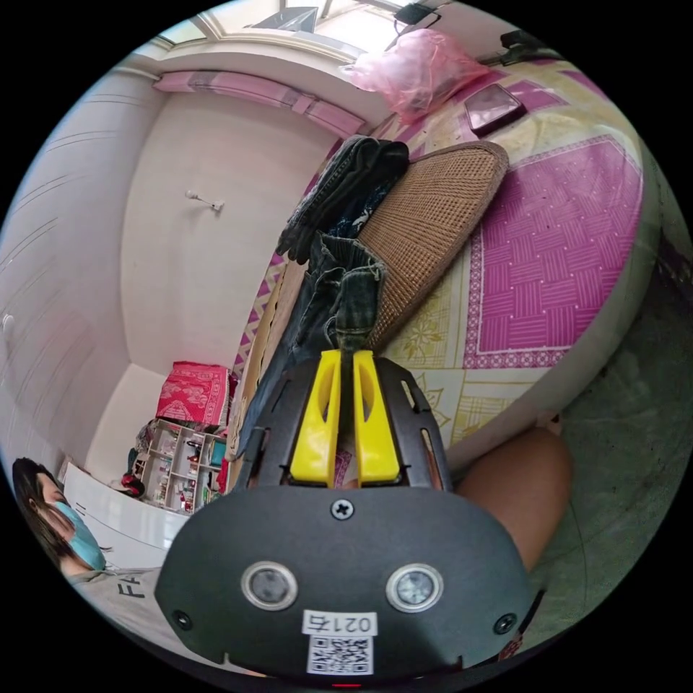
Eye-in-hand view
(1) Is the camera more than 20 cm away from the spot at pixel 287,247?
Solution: Yep
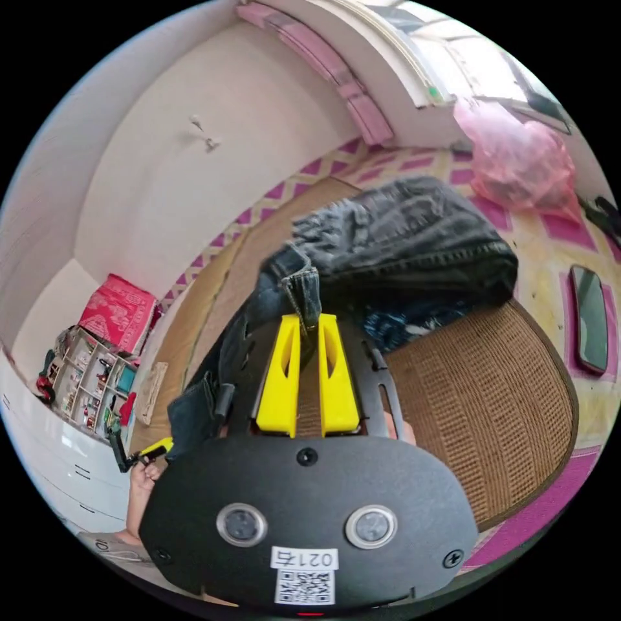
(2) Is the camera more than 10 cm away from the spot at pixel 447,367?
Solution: Yep
